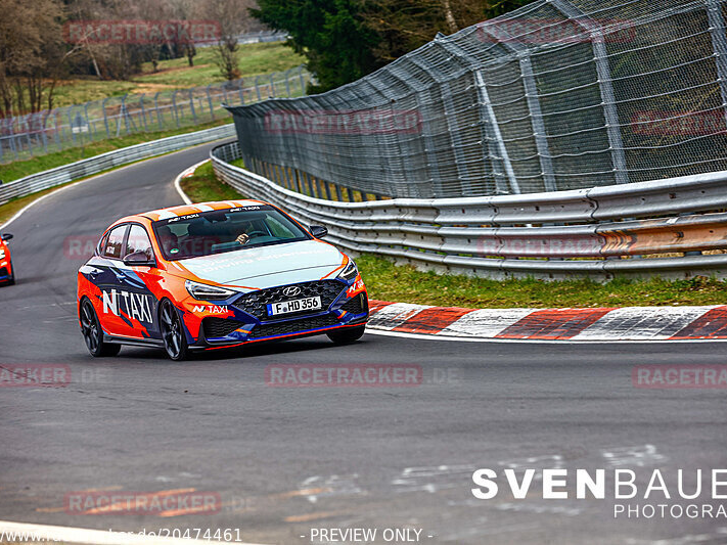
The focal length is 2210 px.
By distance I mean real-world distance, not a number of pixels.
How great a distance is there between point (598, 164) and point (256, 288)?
5.03 meters

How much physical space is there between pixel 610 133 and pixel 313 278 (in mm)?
4033

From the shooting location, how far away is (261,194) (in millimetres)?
61378

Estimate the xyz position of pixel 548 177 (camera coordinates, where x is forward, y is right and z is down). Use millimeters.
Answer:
(25013, 2092, -1075)

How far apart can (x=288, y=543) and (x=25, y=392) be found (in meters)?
10.6

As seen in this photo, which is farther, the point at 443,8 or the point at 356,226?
the point at 443,8

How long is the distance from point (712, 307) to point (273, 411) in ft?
17.4

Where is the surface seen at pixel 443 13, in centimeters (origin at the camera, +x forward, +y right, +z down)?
(6787, 245, -793)

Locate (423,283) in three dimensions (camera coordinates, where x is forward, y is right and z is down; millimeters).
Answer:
(29343, 800, 149)

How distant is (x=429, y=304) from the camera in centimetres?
2534

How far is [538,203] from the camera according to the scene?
80.9ft

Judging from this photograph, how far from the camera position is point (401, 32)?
254 ft

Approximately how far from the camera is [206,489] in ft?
34.5

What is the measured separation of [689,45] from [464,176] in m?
9.27

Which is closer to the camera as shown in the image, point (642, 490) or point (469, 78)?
point (642, 490)

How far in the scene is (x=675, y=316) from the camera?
1798 cm

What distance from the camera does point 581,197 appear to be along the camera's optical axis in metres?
23.0

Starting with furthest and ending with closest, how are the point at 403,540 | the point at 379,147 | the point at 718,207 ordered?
the point at 379,147 > the point at 718,207 > the point at 403,540

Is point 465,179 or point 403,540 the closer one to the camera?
point 403,540

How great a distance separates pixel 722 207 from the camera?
19.9 metres

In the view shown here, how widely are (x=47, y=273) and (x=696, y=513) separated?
145 feet

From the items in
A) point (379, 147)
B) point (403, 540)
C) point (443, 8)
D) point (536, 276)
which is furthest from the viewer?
point (443, 8)

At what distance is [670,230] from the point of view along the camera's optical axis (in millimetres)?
21137
